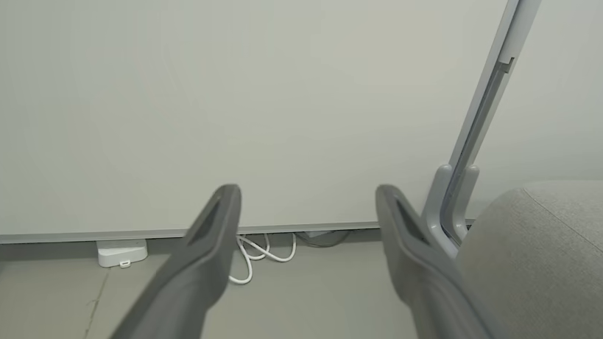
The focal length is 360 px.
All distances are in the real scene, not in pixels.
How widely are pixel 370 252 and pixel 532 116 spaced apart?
506mm

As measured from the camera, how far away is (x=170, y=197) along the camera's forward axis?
0.719 metres

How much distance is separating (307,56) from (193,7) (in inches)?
7.89

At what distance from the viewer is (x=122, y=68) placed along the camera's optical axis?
0.587 metres

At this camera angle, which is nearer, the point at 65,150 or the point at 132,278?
the point at 65,150

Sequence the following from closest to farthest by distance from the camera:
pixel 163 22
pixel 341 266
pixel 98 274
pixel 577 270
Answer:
pixel 577 270 < pixel 163 22 < pixel 98 274 < pixel 341 266

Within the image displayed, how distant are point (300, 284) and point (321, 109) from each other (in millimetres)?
371

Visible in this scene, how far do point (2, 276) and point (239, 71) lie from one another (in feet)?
1.946

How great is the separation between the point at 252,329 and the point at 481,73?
27.06 inches

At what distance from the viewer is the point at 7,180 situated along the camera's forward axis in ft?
2.075

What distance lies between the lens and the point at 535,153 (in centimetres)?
88.5

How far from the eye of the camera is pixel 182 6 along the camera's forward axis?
563mm

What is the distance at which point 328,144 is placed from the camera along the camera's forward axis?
0.742 meters

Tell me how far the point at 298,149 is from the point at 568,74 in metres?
0.641

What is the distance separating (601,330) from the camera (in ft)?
1.293

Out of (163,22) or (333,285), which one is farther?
(333,285)

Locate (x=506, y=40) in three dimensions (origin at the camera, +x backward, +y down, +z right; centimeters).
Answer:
(-72.1, -26.7, 42.6)

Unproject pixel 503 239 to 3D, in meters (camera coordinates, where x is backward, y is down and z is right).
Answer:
(-0.555, 0.111, 0.322)

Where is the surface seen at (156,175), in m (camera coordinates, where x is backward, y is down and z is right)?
(-0.690, 0.011, -0.271)

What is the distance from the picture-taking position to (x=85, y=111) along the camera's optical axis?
0.607m

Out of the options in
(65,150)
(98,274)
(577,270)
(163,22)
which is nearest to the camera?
(577,270)

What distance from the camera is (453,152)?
2.713 feet

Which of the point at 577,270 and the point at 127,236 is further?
the point at 127,236
